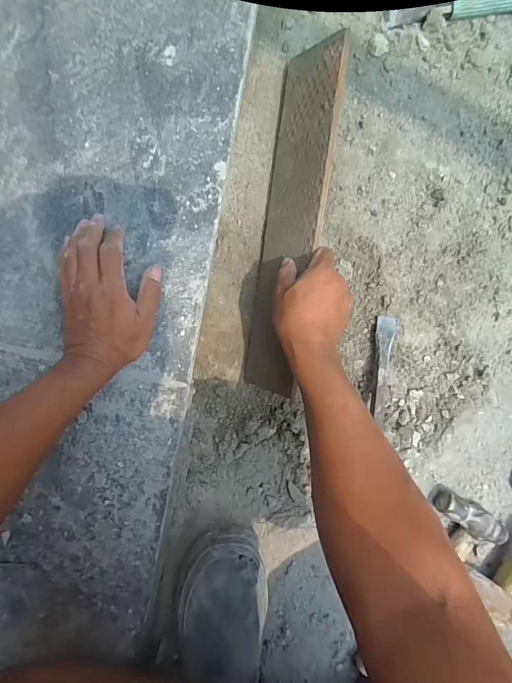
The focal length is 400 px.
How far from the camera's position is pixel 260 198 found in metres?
0.51

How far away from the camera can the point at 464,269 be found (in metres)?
0.48

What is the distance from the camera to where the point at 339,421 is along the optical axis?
13.03 inches

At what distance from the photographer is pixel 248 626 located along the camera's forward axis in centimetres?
43.5

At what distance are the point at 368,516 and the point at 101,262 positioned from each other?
1.054ft

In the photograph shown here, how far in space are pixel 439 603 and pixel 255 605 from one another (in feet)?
0.87

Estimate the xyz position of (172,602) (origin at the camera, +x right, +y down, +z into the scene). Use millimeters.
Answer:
(-104, 323, 490)

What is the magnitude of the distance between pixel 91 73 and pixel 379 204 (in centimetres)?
35.0

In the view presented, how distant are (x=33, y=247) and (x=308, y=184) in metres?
0.31

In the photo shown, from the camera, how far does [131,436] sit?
435 mm

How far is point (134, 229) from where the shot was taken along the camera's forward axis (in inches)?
16.46

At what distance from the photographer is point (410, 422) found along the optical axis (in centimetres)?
50.4

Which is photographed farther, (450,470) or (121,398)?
(450,470)

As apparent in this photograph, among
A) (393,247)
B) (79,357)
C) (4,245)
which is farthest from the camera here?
(393,247)

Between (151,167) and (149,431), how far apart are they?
0.28 metres

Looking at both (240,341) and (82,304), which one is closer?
(82,304)

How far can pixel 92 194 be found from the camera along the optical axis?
1.373ft

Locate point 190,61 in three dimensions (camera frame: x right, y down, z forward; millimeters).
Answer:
(-66, -284, 401)

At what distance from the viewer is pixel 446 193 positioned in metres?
0.48

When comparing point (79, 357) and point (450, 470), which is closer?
point (79, 357)

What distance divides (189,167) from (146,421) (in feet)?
0.90

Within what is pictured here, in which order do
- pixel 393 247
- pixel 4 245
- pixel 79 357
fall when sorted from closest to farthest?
pixel 79 357
pixel 4 245
pixel 393 247

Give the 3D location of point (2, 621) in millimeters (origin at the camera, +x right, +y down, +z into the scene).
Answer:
(-299, 330, 466)
